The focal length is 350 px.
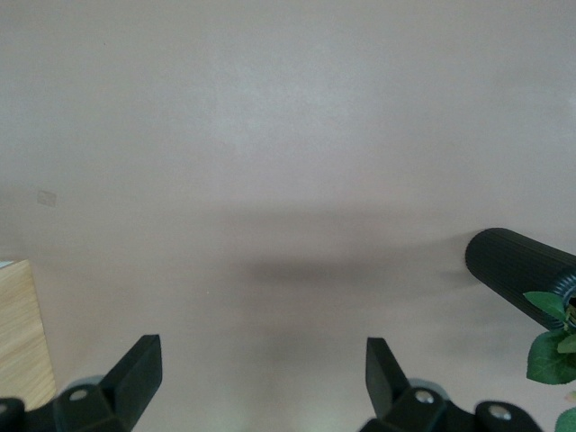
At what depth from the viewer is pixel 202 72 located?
1.697 feet

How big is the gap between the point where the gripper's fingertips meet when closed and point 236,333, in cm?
46.6

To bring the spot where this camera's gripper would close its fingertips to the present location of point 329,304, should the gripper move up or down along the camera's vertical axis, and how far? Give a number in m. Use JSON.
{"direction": "down", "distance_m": 0.088}

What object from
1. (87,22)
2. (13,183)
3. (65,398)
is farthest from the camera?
(13,183)

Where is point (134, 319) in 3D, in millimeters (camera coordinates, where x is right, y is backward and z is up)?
(-268, -596, -176)

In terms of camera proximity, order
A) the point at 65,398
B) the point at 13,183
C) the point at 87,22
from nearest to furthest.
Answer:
the point at 65,398, the point at 87,22, the point at 13,183

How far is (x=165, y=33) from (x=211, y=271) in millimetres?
370

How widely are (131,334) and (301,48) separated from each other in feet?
1.790

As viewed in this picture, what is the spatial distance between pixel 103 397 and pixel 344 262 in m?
0.487

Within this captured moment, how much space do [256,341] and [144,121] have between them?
405 mm

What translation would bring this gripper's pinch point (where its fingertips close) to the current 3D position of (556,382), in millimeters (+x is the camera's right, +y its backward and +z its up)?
(277, -182, -106)

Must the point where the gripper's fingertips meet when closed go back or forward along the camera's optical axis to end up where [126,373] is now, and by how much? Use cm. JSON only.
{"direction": "back", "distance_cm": 4.5}

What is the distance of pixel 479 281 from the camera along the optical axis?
22.97 inches

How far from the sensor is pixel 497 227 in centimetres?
56.4

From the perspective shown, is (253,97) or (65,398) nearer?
(65,398)

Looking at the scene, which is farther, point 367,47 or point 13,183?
point 13,183

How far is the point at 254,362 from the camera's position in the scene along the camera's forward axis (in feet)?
2.006

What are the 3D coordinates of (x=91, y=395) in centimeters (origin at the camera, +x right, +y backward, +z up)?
(-6.0, -10.5, -5.4)

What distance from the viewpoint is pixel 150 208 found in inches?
21.98

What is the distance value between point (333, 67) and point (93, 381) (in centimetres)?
66.8

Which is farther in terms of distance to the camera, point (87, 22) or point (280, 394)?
point (280, 394)

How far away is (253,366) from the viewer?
0.613 m

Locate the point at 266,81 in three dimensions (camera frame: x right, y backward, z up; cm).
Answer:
(-3.5, -52.0, 20.3)

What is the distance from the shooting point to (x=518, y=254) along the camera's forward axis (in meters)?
0.461

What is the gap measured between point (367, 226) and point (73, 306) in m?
0.516

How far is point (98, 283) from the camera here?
584mm

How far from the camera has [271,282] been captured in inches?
22.91
